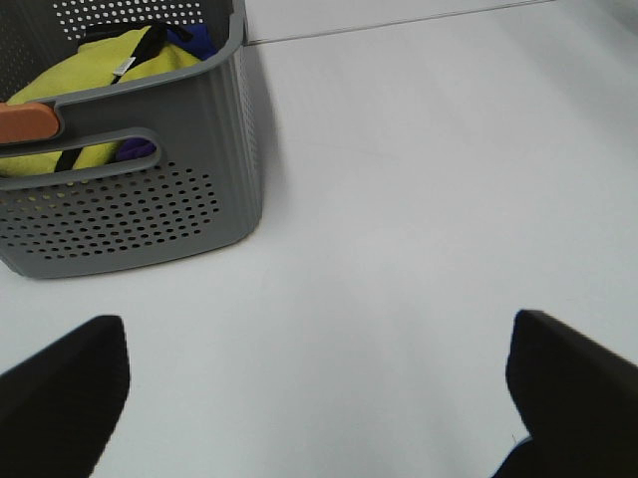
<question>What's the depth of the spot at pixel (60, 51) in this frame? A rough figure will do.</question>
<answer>Approx. 0.59 metres</answer>
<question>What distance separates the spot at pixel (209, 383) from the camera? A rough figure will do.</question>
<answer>Approx. 0.36 metres</answer>
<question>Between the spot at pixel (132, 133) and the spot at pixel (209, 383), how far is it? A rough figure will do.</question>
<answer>Approx. 0.19 metres</answer>
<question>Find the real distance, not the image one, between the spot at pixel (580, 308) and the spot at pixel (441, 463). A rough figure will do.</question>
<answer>Approx. 0.17 metres</answer>
